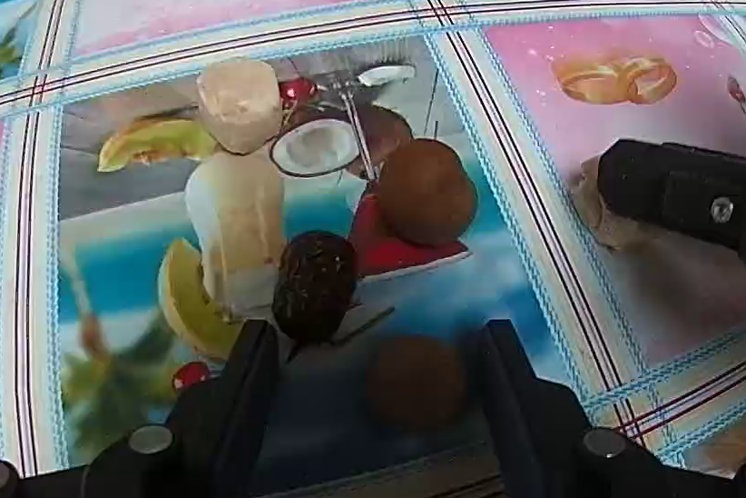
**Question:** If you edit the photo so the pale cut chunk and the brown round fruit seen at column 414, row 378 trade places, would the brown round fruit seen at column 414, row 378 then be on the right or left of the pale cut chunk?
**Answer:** Left.

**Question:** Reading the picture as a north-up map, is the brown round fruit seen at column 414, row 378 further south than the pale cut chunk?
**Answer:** Yes.

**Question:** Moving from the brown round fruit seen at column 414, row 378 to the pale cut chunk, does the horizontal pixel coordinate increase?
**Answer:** No.

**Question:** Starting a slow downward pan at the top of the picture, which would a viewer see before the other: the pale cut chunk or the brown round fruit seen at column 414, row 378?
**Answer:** The pale cut chunk.

